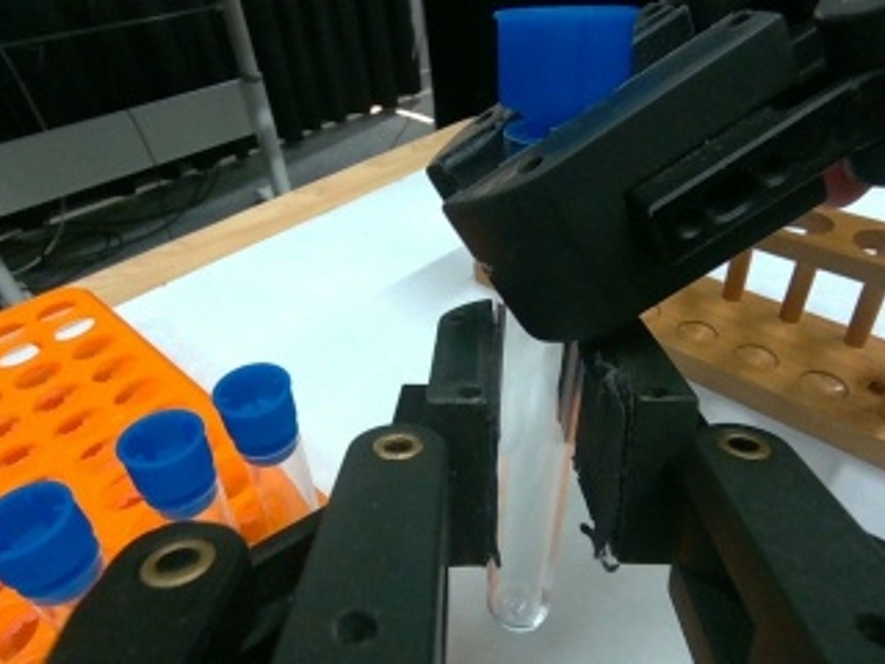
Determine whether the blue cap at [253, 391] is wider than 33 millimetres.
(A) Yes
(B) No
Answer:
B
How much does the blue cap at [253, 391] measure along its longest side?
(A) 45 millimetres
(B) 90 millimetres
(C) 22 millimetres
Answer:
C
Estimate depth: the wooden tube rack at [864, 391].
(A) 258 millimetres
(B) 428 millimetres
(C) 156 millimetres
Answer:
A
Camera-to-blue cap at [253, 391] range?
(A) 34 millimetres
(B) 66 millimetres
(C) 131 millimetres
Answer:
C
